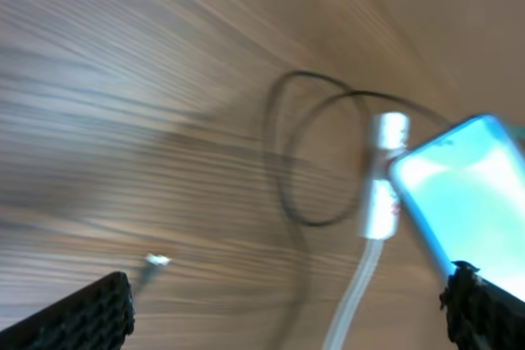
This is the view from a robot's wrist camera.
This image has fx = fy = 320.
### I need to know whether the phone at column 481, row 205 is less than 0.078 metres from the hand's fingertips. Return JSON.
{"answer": false}

